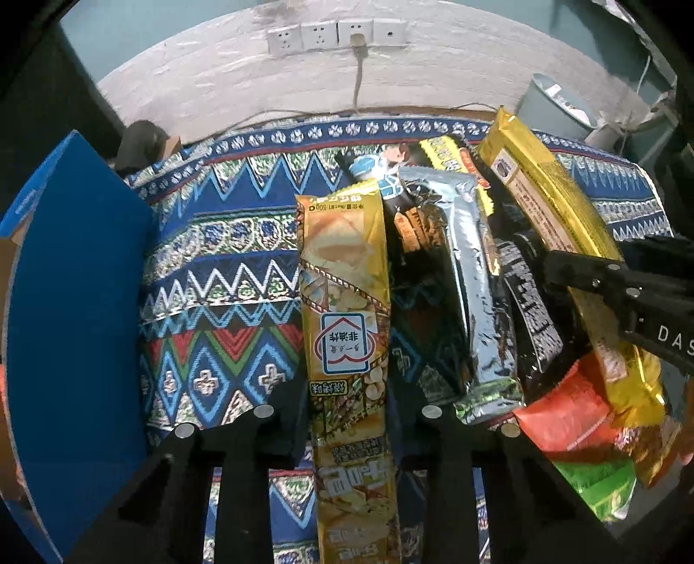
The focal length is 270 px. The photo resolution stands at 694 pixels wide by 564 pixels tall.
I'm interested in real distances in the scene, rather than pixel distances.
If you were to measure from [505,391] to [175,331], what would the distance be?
187 millimetres

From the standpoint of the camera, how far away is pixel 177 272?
0.485ft

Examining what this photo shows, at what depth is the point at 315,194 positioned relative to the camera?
6.61 inches

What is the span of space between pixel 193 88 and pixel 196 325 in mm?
745

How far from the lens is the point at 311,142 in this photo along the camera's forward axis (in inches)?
6.73

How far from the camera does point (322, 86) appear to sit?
1.893 ft

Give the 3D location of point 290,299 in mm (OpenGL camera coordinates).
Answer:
(-31, -4, -147)

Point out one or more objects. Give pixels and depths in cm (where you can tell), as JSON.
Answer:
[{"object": "black-and-yellow pack", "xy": [520, 295], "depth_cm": 13.1}, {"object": "silver-and-black pack", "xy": [469, 277], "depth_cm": 11.7}, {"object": "long yellow cracker pack", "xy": [342, 303], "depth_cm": 9.6}, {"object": "blue box", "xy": [65, 303]}, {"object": "patterned cloth", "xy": [216, 277], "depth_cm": 14.1}]

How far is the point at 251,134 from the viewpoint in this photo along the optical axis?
16.9 centimetres

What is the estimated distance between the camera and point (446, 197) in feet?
0.405

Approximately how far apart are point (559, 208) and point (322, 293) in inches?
5.84

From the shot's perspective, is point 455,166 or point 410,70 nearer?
point 455,166

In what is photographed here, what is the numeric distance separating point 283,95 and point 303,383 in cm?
78.0

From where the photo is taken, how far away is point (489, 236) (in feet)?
0.392

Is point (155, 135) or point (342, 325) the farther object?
point (155, 135)

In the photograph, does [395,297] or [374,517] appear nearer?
[374,517]

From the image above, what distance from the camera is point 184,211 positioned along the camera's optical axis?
16.2 cm

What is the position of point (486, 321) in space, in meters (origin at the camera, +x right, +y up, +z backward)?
(0.067, -0.014, -0.115)
